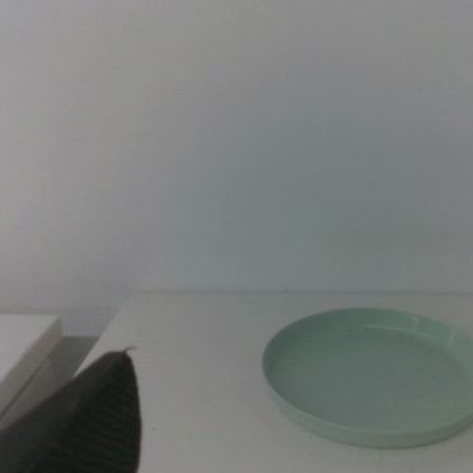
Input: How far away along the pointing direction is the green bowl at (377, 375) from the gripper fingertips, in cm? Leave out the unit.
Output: 32.5
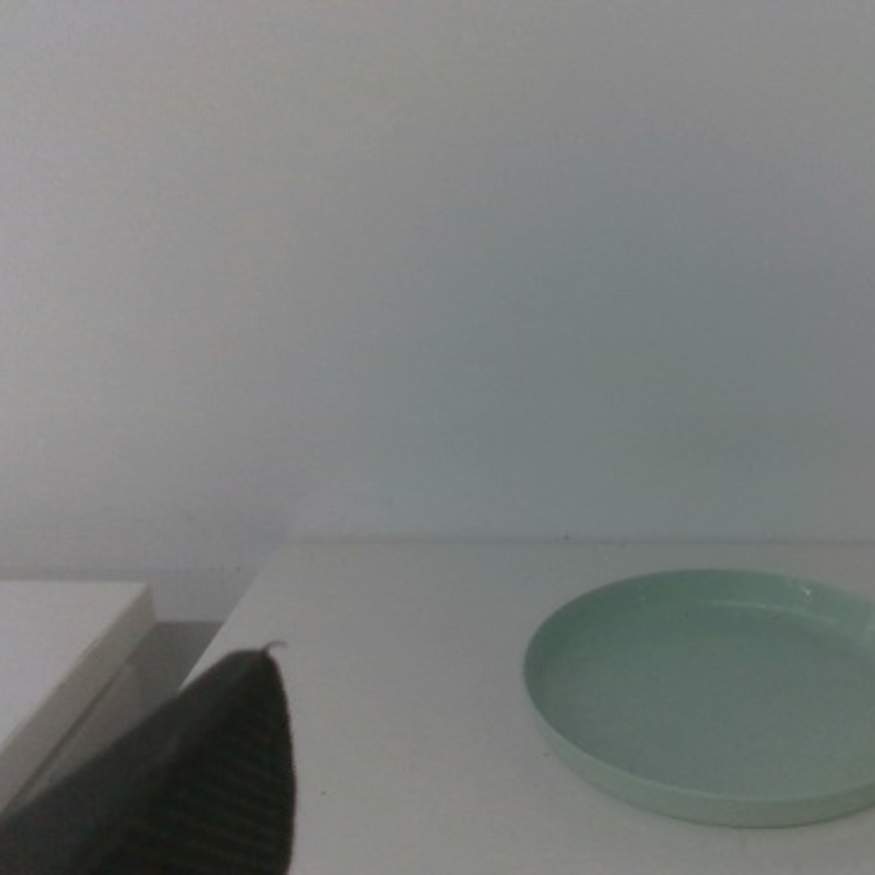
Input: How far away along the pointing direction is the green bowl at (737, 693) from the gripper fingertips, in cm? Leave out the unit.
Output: 32.6
